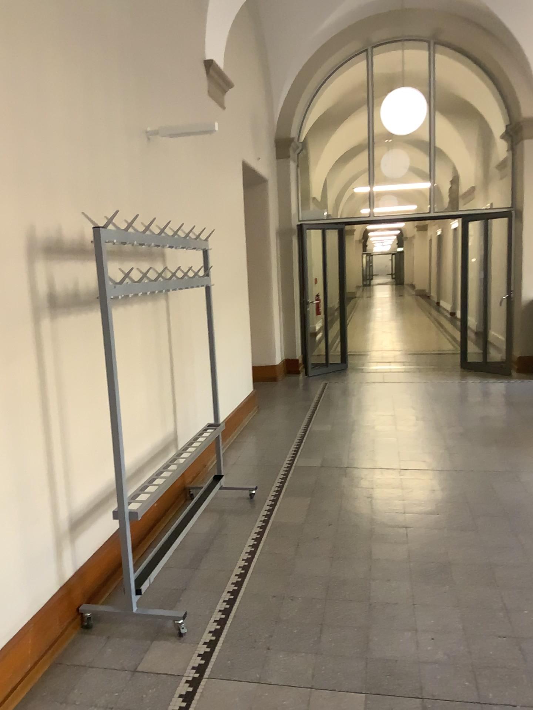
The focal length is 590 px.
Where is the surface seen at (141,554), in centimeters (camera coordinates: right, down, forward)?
(-67, 112, 319)

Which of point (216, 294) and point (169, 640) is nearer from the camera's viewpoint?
point (169, 640)

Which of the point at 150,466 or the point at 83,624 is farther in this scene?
the point at 150,466

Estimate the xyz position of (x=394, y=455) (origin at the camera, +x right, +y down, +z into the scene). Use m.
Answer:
(1.02, 0.85, 4.67)

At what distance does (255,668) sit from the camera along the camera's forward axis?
7.59 feet

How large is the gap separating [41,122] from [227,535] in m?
2.39

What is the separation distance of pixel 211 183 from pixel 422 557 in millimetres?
3279

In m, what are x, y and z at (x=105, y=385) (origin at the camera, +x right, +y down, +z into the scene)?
(-0.66, 0.16, 2.44)

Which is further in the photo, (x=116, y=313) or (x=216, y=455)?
(x=216, y=455)

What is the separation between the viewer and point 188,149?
4.47 meters

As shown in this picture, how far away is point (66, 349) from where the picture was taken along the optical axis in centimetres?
268

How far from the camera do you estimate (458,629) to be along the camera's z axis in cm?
248

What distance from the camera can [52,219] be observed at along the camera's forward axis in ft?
8.37

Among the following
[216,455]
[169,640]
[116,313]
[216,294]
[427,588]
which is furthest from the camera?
[216,294]

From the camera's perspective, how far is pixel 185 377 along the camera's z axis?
422 cm

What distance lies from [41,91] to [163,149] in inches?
61.5

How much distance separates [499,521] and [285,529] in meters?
1.26

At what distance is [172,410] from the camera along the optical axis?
13.0 feet

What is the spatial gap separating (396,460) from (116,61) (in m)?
3.33

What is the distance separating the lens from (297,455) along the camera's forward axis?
477 cm

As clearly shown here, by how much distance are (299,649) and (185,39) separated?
13.6 ft

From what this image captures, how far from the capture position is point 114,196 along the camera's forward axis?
3150 mm

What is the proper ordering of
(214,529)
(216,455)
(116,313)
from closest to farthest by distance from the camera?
(116,313), (214,529), (216,455)
